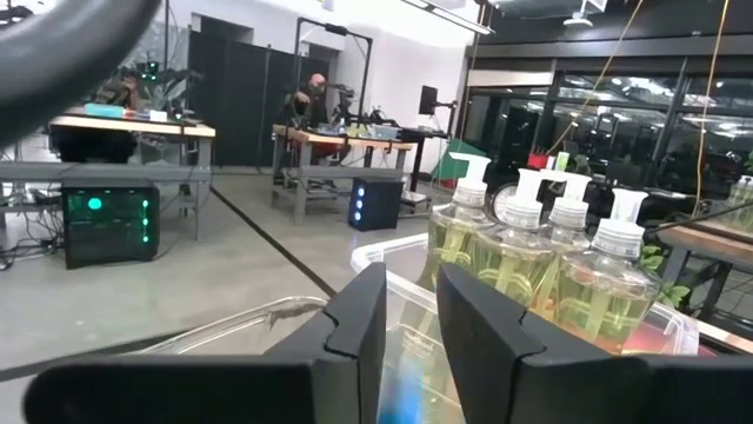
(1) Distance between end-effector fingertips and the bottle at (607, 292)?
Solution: 189 mm.
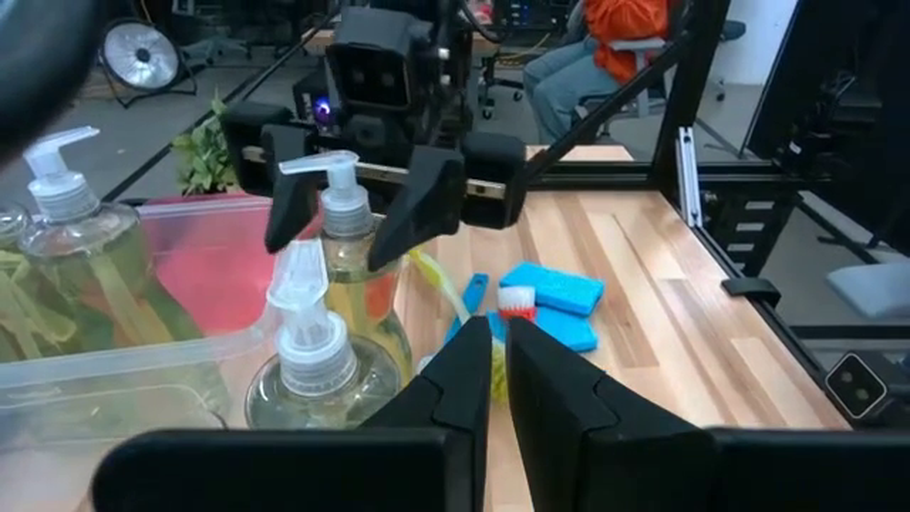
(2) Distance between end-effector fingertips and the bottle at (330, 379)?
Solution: 83 mm.
